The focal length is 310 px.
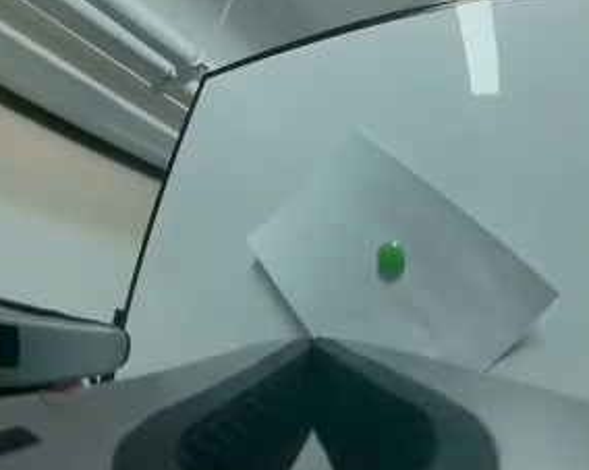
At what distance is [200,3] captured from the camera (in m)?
1.69

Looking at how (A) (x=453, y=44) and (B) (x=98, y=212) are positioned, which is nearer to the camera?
(A) (x=453, y=44)

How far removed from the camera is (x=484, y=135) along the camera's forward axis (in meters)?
0.30

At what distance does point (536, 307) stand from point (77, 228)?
2.11 m

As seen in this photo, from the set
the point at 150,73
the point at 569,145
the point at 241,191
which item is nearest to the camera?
the point at 569,145

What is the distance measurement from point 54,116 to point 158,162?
697 millimetres

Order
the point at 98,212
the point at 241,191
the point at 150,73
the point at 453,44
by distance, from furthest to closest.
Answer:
the point at 98,212, the point at 150,73, the point at 241,191, the point at 453,44

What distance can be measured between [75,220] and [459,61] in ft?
6.69

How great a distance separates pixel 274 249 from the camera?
419 millimetres

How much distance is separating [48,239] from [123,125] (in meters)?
0.79

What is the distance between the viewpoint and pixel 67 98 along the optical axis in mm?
1342

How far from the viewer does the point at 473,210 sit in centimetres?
29.4

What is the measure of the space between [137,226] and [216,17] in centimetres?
153.9

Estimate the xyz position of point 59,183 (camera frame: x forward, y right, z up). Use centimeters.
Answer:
(156.8, -136.0, 25.4)

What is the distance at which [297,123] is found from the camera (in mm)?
474

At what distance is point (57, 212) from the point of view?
1587 mm

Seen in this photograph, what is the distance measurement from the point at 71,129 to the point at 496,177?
6.735 feet

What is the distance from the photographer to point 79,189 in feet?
5.48

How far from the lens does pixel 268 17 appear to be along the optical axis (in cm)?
218.1

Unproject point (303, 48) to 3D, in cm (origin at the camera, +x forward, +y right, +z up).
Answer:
(51.8, 1.4, 34.7)

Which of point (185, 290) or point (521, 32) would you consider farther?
point (185, 290)

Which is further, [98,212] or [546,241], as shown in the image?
[98,212]

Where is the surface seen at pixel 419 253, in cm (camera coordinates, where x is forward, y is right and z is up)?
(31.0, 12.9, -2.2)
